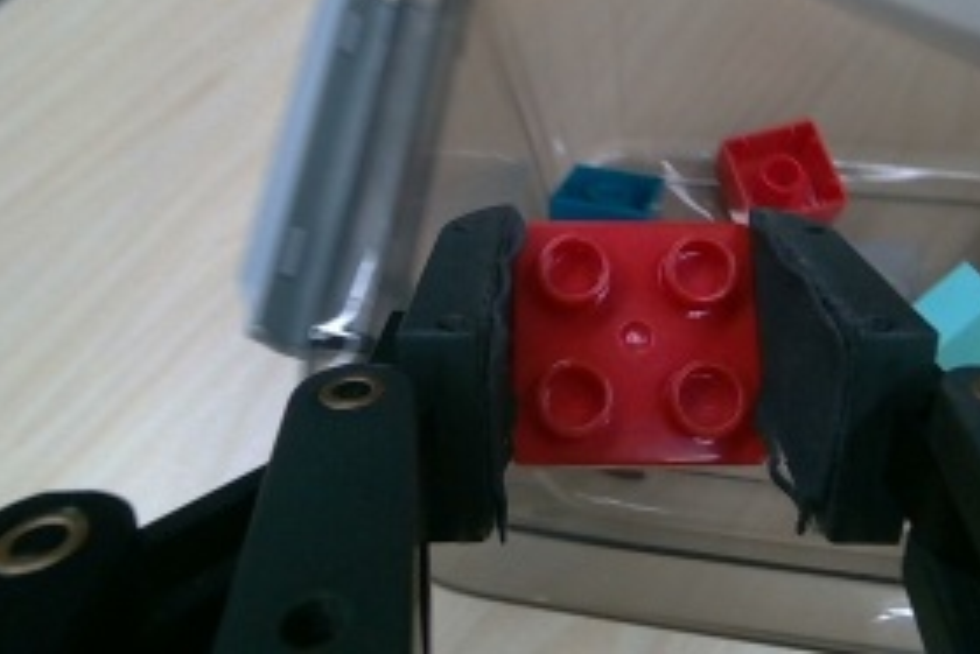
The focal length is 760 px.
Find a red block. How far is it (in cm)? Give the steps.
Position in the image: (635, 365)
Opposite edges: (638, 225), (638, 463)
Size in pixels = 463 − 225 = 238 px
True size ≈ 3.4 cm
Distance from the camera = focal length × true size / size in pixels = 760 × 3.4 / 238 = 10.9 cm
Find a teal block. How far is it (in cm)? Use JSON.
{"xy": [967, 313], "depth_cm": 21.2}
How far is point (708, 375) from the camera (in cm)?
10.2
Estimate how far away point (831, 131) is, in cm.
27.8
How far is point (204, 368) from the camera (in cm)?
26.2
